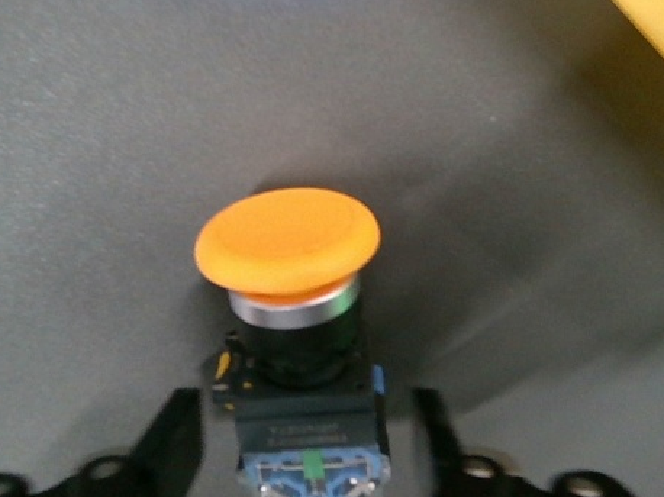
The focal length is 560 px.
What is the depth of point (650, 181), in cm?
13.4
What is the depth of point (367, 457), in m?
0.12
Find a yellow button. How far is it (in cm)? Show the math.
Location: (284, 244)
Edge pixels: (196, 258), (378, 228)
Size in pixels = sqrt((378 - 196)^2 + (258 - 228)^2) = 184 px
Real size: about 3.6 cm
Depth = focal length * real size / size in pixels = 560 * 3.6 / 184 = 11.0 cm
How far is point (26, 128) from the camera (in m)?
0.13
